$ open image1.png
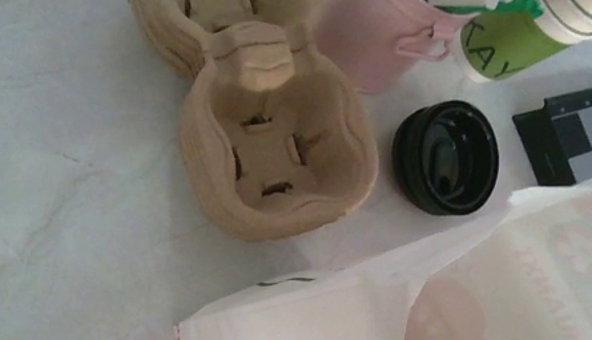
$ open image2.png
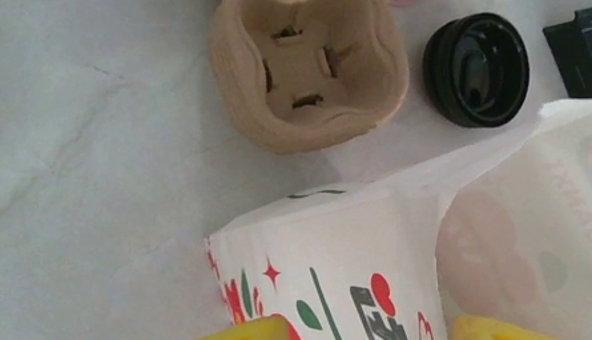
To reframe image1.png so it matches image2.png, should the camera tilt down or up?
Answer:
down
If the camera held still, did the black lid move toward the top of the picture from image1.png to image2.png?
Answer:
yes
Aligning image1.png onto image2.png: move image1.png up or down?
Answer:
up
